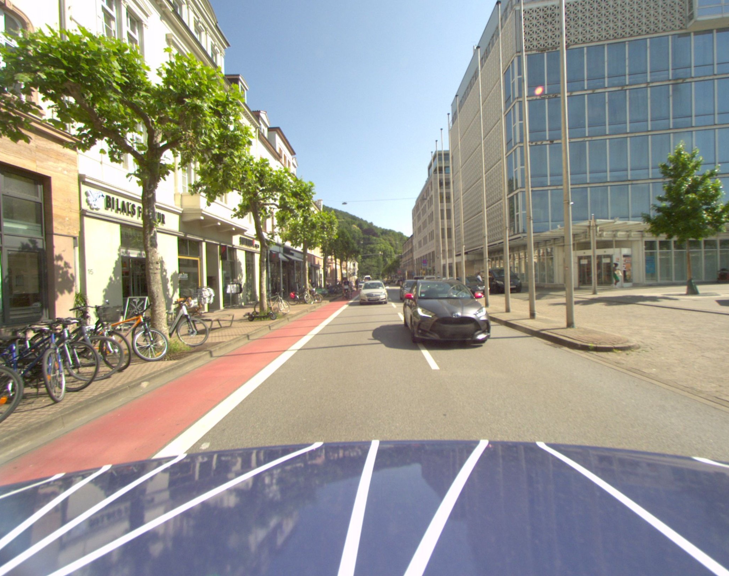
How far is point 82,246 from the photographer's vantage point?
10367 mm

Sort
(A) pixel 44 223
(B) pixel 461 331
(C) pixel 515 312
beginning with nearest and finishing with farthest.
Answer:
(B) pixel 461 331 < (A) pixel 44 223 < (C) pixel 515 312

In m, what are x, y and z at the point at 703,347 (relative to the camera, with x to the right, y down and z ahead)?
(7.07, 1.24, 6.44)

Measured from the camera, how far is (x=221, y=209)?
17.9 m

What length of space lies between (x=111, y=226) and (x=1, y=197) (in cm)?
305

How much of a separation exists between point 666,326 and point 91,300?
17340mm

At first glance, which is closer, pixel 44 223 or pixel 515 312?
pixel 44 223

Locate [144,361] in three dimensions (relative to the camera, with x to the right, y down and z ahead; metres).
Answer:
(-4.69, 1.57, 7.13)

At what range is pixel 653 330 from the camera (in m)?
8.37

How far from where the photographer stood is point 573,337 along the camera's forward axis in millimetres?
7526

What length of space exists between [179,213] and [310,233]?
7.11m

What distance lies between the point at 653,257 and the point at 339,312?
23.0m

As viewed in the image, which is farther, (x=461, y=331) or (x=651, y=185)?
(x=651, y=185)

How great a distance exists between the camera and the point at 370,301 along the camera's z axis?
63.5 feet

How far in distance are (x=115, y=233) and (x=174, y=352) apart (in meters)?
7.14

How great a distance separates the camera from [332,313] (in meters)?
16.8

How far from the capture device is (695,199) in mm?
13037

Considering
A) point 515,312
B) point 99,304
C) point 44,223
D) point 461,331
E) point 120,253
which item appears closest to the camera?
point 461,331

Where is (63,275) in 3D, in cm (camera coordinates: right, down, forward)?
(-881, -39, 978)

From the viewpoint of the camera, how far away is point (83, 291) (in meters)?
10.4

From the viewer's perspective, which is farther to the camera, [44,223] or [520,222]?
[520,222]

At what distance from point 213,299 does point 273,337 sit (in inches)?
427

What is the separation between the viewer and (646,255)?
23.9 m
